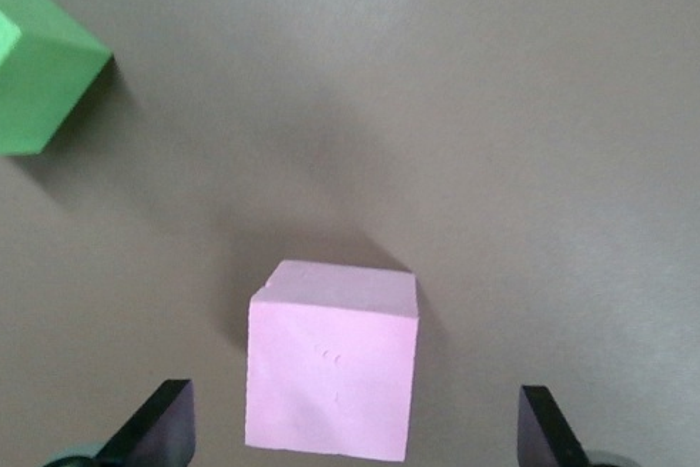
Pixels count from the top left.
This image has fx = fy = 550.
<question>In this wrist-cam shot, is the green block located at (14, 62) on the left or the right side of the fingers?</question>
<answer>left</answer>
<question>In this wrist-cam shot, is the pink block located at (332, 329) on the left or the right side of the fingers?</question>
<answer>left</answer>
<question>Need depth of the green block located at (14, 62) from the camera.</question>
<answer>202 mm</answer>
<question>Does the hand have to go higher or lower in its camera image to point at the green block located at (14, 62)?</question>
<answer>up</answer>
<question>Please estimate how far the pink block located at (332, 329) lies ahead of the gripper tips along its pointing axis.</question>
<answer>41 mm</answer>
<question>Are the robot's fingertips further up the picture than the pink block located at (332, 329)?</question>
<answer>no</answer>
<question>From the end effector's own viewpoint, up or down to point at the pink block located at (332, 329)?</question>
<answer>up</answer>
